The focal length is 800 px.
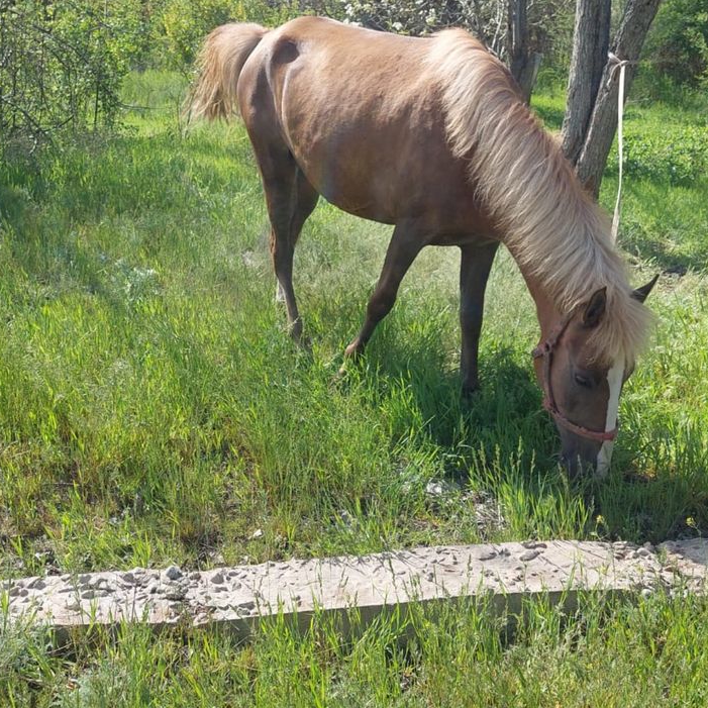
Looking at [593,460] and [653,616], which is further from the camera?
[593,460]

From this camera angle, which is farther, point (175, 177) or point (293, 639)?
point (175, 177)

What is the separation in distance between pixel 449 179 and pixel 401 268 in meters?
0.55

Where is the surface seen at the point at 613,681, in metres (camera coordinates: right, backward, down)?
(0.72, -2.25, 0.90)

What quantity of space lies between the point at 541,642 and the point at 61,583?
1.55 meters

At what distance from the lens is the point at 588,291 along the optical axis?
3.25m

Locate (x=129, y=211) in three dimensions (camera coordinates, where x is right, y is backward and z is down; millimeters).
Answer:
(-1960, -7011, -1248)

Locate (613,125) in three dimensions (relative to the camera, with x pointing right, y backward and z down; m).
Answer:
(2.14, -6.55, -1.89)

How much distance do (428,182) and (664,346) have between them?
1.85m

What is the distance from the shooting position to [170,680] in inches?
93.7

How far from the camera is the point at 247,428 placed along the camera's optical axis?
3630mm

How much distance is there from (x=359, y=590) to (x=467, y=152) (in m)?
2.08

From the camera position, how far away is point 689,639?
98.3 inches

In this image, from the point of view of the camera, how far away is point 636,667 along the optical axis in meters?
2.34

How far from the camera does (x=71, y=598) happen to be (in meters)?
2.60

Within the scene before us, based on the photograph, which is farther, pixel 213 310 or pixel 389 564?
pixel 213 310

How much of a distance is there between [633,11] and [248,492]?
17.4ft

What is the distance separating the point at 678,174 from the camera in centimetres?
1065

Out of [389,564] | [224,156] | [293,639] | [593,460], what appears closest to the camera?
[293,639]

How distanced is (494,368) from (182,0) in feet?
48.2

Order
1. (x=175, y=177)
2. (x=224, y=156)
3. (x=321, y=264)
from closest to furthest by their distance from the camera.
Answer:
(x=321, y=264)
(x=175, y=177)
(x=224, y=156)

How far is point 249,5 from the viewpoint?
54.8 ft

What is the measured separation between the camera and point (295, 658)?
7.55 ft
